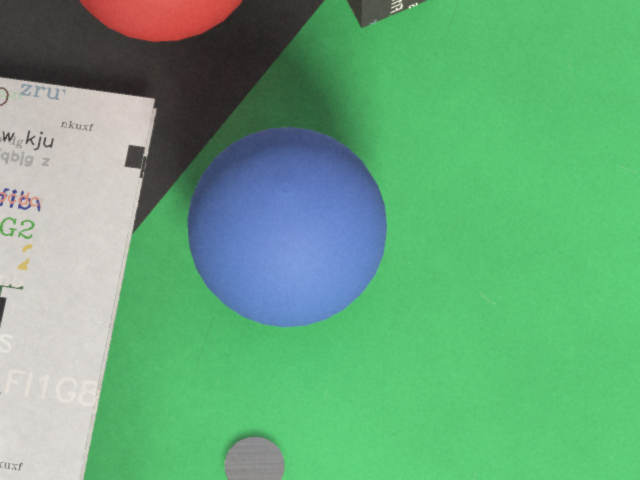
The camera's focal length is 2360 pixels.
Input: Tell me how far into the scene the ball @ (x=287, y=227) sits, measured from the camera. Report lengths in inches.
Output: 29.7
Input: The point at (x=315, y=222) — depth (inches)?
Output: 29.8
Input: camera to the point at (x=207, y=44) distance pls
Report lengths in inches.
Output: 33.5
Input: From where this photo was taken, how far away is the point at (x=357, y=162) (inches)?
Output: 30.6
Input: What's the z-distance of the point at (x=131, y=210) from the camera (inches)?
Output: 32.2
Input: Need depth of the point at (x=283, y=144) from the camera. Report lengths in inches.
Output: 30.3
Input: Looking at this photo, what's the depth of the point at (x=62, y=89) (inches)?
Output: 32.9
